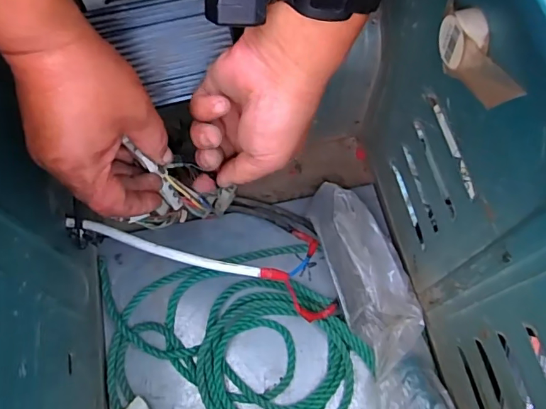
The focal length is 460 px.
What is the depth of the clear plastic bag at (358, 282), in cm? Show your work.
Edge pixels: (325, 183), (401, 359)
Real size ≈ 20.0 cm
Size in pixels = sqrt((401 - 325)^2 + (359 - 183)^2) = 192 px
Distance = focal length * real size / size in pixels = 460 * 20.0 / 192 = 47.9 cm
